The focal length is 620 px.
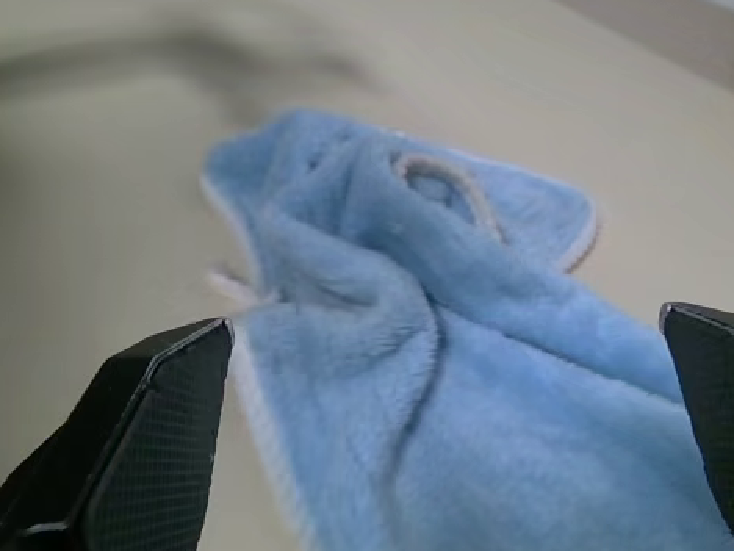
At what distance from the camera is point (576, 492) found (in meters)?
0.20

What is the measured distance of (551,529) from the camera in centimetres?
18.7

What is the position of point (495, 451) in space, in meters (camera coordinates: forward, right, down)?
(0.208, 0.044, 0.060)

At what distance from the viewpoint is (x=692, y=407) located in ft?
0.30

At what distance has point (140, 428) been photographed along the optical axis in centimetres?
6.8

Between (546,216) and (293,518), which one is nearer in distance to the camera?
(293,518)

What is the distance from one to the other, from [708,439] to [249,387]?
0.566ft

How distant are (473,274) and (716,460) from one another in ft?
0.58

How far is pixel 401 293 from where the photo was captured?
259 millimetres

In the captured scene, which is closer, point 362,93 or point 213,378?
point 213,378

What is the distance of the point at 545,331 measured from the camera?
0.25m

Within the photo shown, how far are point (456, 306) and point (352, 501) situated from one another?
98mm

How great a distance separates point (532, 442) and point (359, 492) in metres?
0.06

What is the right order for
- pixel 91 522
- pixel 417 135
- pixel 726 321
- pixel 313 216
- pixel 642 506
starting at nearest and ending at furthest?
pixel 91 522 → pixel 726 321 → pixel 642 506 → pixel 313 216 → pixel 417 135

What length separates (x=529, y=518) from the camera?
0.19 m

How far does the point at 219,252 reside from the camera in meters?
0.30

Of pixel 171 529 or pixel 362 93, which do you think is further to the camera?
pixel 362 93

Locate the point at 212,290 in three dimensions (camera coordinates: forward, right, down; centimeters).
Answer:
(27.7, -6.9, 0.7)

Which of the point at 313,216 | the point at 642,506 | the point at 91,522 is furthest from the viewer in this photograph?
the point at 313,216

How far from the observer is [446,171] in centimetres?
30.3

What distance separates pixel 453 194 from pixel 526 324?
82mm

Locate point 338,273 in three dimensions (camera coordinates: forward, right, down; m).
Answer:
(0.265, -0.012, -0.001)

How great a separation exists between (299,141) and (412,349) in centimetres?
12.8
